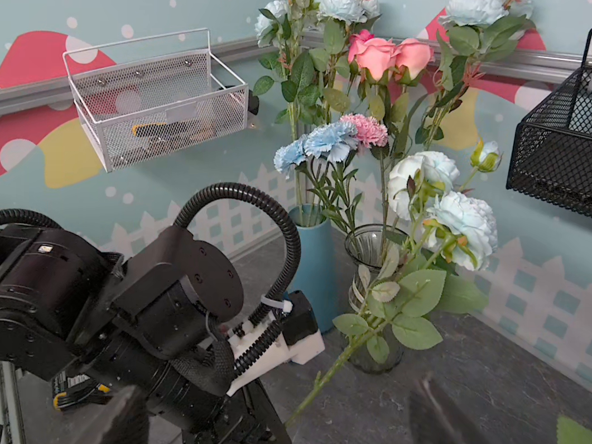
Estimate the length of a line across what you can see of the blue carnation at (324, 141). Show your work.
Real size ≈ 7.2 cm
Opposite edges: (304, 141), (357, 141)
Size in pixels = 357 - 304 = 53 px
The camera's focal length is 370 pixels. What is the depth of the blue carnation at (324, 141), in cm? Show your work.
Distance = focal length · real size / size in pixels = 370 · 7.2 / 53 = 50.3 cm
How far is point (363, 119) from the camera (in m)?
0.527
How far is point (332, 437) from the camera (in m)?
0.538
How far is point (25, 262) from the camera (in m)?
0.245
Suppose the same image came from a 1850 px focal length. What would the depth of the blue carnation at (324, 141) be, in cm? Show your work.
Distance = focal length · real size / size in pixels = 1850 · 7.2 / 53 = 251.3 cm
